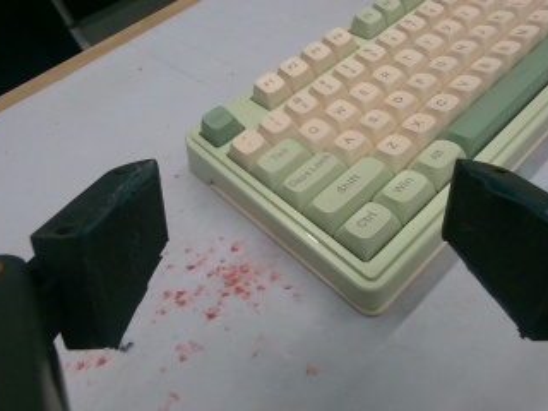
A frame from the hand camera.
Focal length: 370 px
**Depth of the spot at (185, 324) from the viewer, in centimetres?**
roughly 17.1 centimetres

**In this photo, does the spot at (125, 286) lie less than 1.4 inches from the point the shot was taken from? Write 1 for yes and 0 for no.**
0

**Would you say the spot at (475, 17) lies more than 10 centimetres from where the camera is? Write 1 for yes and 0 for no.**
1

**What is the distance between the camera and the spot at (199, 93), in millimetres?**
roughly 301 millimetres

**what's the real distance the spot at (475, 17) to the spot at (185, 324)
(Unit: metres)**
roughly 0.240 metres

